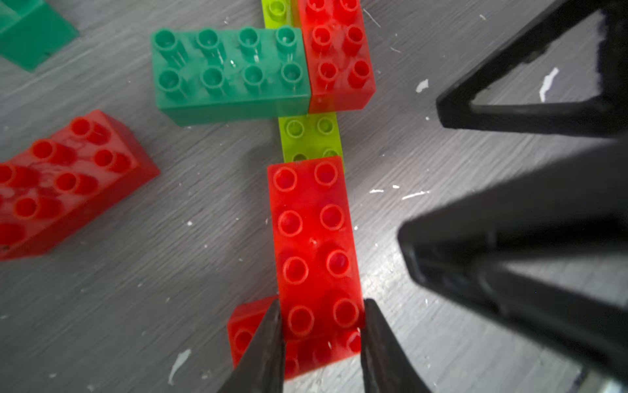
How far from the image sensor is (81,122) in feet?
0.317

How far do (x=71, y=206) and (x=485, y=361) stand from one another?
23.6cm

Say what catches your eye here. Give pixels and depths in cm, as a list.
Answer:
- lime brick [311, 136]: 11.4 cm

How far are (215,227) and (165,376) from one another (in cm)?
6.9

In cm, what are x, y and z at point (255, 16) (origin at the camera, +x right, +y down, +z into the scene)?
(-4.1, -10.3, 14.0)

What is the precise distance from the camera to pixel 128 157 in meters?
0.101

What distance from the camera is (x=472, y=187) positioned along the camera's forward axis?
153mm

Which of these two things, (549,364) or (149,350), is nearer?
(149,350)

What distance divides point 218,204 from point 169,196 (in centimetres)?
2.5

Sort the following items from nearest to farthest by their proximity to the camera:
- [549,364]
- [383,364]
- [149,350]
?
[383,364] < [149,350] < [549,364]

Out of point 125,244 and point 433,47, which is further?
point 433,47

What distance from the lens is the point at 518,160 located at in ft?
0.535

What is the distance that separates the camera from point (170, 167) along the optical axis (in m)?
0.119

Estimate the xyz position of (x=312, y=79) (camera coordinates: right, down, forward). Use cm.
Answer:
(-0.3, -4.4, 9.5)

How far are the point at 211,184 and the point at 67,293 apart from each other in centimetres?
7.8

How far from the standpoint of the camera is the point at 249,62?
9.0cm

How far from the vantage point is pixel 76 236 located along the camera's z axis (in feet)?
0.351

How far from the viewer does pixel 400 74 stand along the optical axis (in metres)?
0.154
